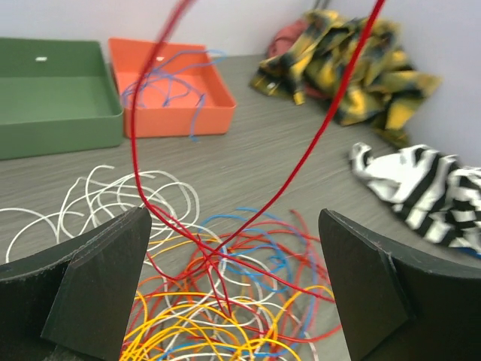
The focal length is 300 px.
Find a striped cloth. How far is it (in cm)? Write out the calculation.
Pixel: (433, 192)
Opposite edges: (408, 225), (434, 150)
Apparent size = sqrt((434 - 408)**2 + (225 - 150)**2) = 79 px
True size ~ 13.6 cm
Distance from the camera = focal length * true size / apparent size = 300 * 13.6 / 79 = 51.6 cm
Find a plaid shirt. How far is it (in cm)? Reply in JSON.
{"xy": [386, 90], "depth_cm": 62.3}
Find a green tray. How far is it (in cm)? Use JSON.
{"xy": [61, 107], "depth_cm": 46.7}
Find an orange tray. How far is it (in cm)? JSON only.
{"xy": [155, 119], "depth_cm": 44.8}
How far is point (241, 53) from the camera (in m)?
0.76
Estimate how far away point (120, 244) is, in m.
0.11
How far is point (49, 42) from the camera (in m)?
0.47
